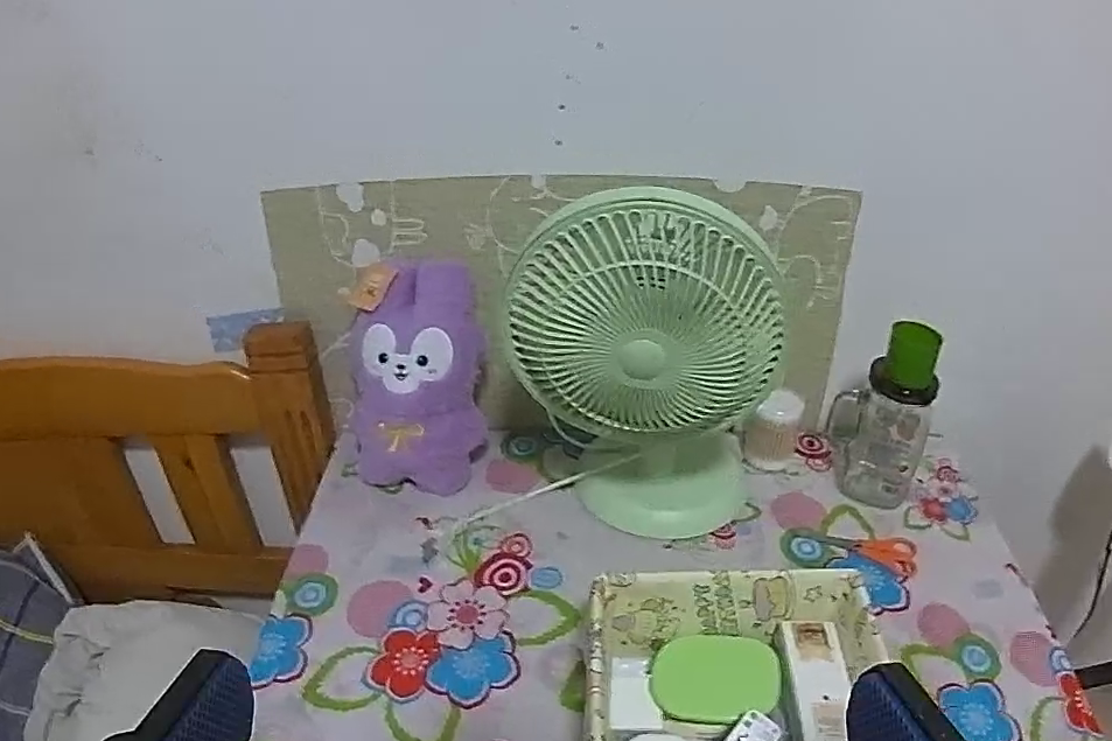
With pixel x growing to the right, is the x of the green desk fan minus the x of the purple plush rabbit positive or negative?
Options: negative | positive
positive
The arm sets a ruler down so it separates the purple plush rabbit from the green desk fan. Which side of the ruler is the purple plush rabbit on in the image, left or right?
Options: left | right
left
